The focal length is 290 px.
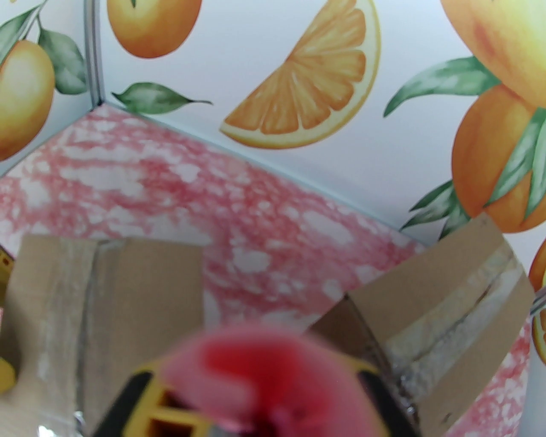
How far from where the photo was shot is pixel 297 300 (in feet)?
1.089

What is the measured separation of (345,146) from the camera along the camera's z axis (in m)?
0.422

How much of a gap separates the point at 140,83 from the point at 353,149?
1.507 feet

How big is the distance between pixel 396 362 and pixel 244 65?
0.438m

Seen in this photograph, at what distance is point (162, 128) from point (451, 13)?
54.7 cm

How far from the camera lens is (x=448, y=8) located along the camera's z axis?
21.3cm

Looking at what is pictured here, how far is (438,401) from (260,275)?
0.875 ft

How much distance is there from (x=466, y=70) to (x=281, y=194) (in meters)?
0.347

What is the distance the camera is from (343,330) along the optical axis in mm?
168

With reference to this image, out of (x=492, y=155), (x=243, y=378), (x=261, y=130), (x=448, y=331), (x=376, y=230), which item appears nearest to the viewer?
(x=243, y=378)

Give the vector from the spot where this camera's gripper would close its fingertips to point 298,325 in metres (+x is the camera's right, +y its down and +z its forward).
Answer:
(0.048, 0.092, 0.219)

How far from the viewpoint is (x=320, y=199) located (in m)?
0.460

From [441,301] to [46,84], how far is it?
767 mm

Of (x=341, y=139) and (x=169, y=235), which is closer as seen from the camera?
(x=169, y=235)

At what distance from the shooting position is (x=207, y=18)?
1.266 ft

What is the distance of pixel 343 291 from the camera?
34.7 cm

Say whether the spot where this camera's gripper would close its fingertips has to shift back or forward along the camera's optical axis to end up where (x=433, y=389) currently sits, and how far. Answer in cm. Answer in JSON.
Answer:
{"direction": "forward", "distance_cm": 2.3}

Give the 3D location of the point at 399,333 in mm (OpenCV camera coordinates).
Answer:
(87, 78, 142)

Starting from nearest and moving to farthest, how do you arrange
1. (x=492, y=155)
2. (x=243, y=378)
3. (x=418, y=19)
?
(x=243, y=378) → (x=418, y=19) → (x=492, y=155)

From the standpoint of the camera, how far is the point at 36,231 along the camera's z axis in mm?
328

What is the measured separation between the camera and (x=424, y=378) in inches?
4.69

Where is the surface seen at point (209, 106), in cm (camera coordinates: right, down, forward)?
(-8.6, -18.2, 50.1)

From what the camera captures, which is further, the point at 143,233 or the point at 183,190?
the point at 183,190

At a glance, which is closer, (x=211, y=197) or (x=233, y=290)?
(x=233, y=290)

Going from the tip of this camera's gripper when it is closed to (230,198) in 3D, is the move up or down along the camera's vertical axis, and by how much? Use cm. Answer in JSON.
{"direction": "up", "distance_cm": 5.9}

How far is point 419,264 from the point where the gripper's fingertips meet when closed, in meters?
0.151

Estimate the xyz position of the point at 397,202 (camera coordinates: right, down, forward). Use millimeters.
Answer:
(237, -4, 433)
